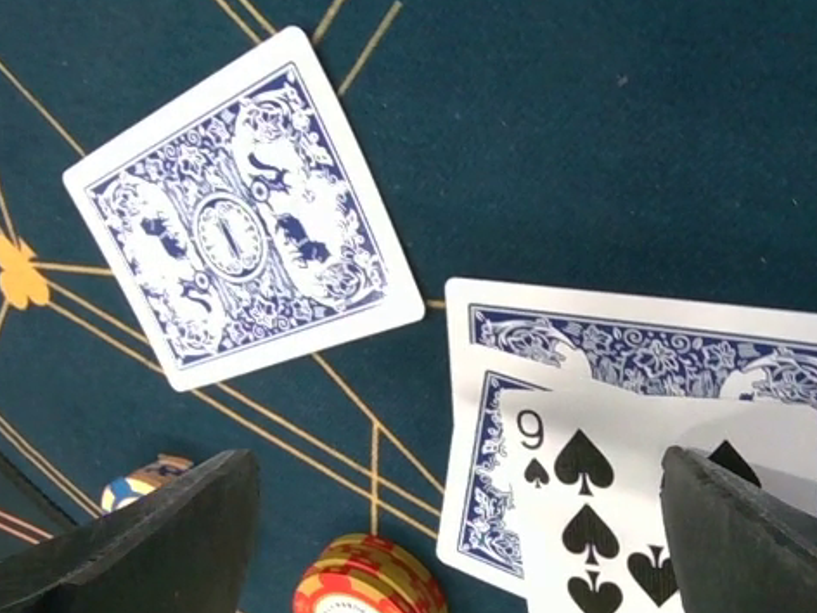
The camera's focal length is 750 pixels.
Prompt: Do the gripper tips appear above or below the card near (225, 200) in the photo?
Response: below

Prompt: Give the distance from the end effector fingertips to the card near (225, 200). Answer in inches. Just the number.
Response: 3.5

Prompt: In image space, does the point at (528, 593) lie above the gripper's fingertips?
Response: no

